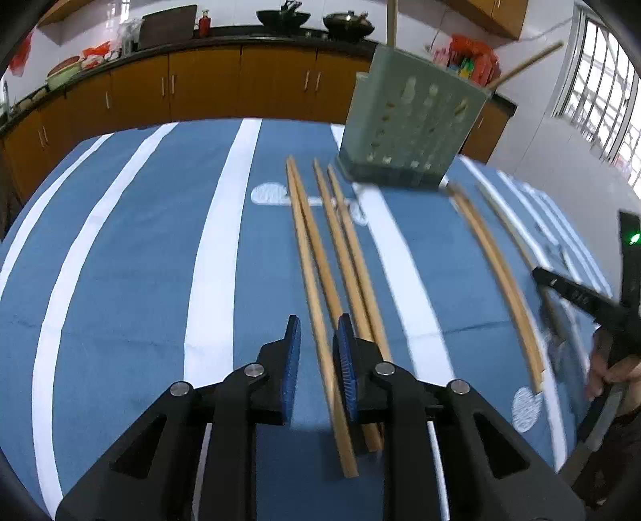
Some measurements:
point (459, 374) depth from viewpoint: 5 in
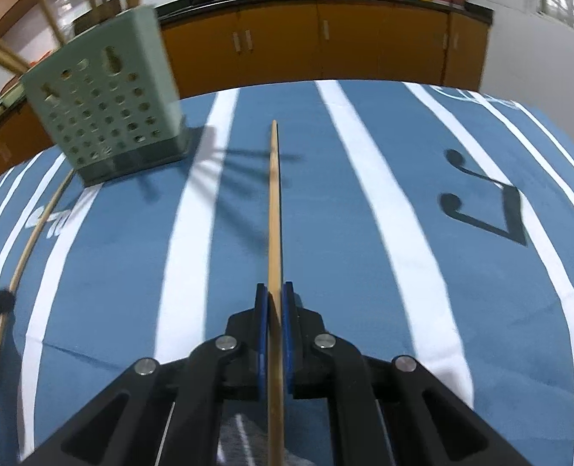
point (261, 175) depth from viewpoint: 8 in
